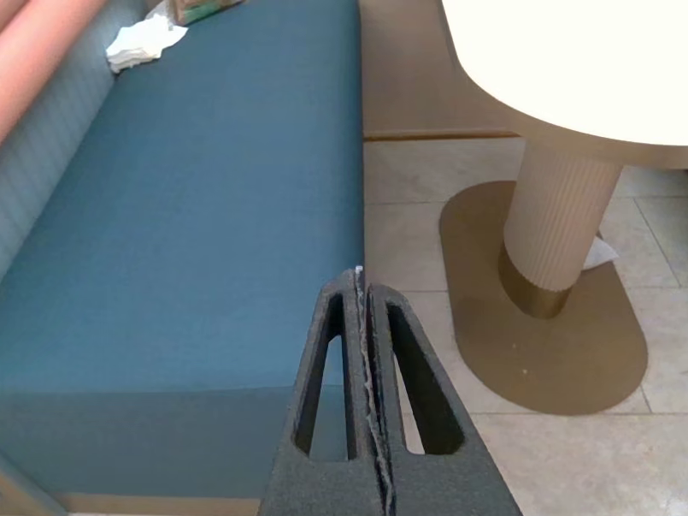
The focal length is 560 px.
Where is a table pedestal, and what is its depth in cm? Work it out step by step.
Position in the image: (547, 328)
Edge pixels: (524, 157), (561, 413)
Apparent size = √((561 - 524)² + (413 - 157)²) = 259 px
Actual size ≈ 48.1 cm
Depth = focal length · actual size / apparent size = 560 · 48.1 / 259 = 104.0 cm
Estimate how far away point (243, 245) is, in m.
0.755
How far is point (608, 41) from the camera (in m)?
0.478
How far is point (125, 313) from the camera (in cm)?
69.2
